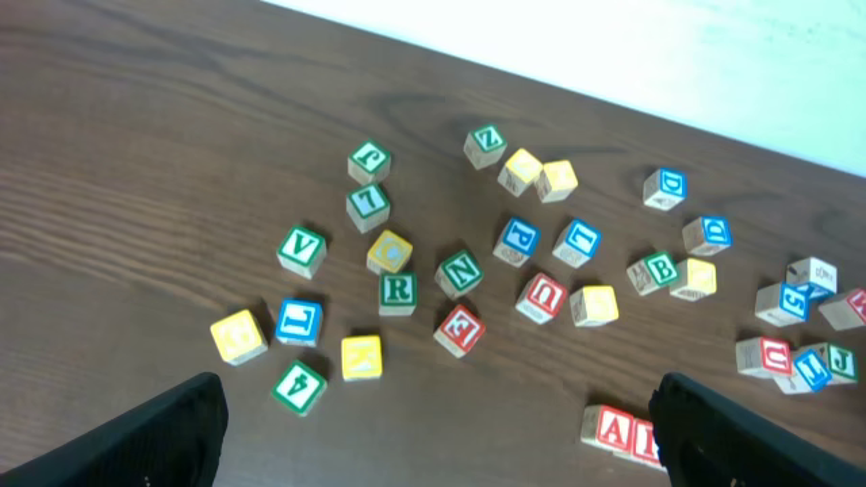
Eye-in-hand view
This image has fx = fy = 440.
Along where the gripper points, the separation between its tips and the block near (x=462, y=329) is 8.9 in.
